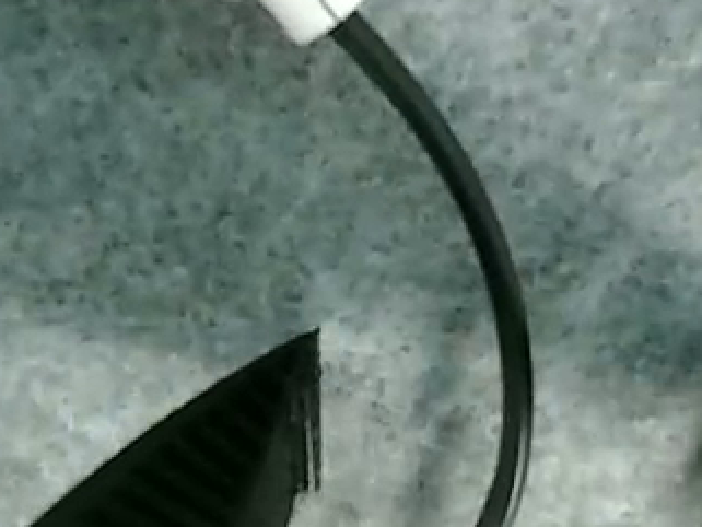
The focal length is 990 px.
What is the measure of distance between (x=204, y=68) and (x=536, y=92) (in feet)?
0.120

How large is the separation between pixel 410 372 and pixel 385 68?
0.041m

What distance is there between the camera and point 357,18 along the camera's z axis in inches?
3.67

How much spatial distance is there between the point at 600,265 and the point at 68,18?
6.5cm

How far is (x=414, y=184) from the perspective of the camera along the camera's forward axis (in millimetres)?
111

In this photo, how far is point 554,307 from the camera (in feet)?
0.380

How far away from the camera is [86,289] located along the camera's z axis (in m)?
0.119

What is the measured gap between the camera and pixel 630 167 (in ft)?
0.356

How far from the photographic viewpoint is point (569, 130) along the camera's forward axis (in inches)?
4.23

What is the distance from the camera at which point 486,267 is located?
10.5 centimetres

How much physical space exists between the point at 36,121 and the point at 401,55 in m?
0.042

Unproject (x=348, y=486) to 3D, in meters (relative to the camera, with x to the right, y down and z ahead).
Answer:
(0.000, 0.028, 0.127)

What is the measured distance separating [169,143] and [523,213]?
41 millimetres

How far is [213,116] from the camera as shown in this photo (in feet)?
0.361

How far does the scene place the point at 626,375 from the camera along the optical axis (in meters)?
0.119

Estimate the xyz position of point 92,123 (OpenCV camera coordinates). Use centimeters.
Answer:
(-2.9, -1.6, 11.1)

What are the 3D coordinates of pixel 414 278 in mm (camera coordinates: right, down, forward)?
(7, 2, 116)

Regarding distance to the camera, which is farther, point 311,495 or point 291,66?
point 311,495
